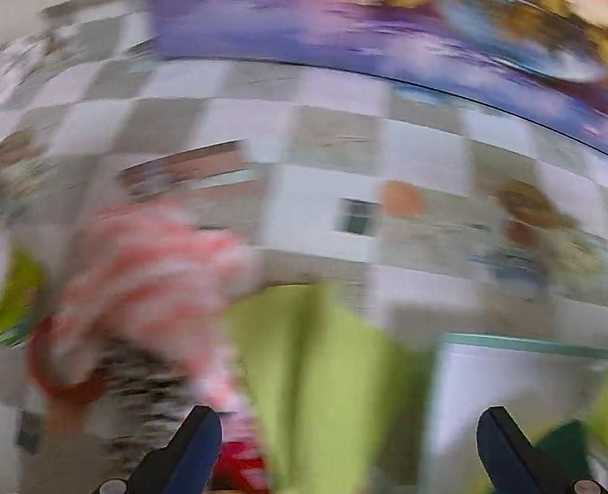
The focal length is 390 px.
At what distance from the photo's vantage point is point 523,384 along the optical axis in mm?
189

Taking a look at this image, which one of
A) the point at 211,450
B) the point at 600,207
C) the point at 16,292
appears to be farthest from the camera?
the point at 600,207

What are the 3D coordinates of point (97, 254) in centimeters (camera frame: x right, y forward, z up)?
(-8.9, 14.7, 0.0)

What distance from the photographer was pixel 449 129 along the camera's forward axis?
0.281 m

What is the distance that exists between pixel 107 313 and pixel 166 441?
5.9 cm

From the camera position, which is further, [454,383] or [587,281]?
[587,281]

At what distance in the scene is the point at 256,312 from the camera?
7.66 inches

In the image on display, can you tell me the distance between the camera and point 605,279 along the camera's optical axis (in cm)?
22.8

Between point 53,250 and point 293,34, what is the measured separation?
0.798 ft

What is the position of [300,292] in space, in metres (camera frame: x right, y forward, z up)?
(-0.002, 0.204, -0.024)

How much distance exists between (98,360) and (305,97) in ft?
0.765

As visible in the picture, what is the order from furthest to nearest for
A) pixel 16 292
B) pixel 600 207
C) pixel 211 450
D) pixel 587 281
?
pixel 600 207, pixel 587 281, pixel 16 292, pixel 211 450

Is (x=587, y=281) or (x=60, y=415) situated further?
(x=587, y=281)

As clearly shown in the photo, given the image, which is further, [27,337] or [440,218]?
[440,218]

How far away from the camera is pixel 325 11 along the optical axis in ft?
0.881

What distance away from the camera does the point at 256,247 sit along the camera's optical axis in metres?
0.226

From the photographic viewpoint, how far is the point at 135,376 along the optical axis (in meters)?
0.155

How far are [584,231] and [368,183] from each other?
0.180 metres

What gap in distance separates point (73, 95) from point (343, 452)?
0.366 m

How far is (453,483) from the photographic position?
0.535 feet

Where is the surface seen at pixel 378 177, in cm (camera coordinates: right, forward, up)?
(4.9, 25.3, 4.8)

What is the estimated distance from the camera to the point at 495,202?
251 mm

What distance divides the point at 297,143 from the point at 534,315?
198 mm
